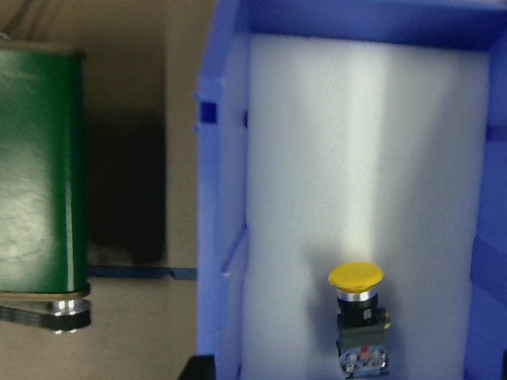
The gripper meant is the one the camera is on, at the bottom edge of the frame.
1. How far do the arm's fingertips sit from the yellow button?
Approximately 178 mm
